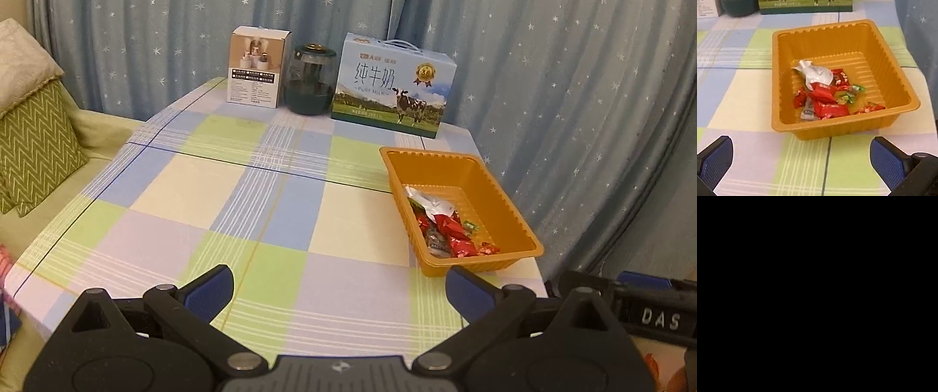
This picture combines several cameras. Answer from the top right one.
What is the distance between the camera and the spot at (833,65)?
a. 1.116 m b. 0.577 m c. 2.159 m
b
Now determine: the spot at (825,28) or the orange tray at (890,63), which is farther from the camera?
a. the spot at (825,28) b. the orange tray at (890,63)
a
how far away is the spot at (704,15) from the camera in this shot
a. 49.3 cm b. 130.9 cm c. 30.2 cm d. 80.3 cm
d
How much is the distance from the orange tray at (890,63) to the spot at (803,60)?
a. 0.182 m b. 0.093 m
a
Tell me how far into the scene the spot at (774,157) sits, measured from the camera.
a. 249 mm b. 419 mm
b
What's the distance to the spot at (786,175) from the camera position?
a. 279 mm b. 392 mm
b
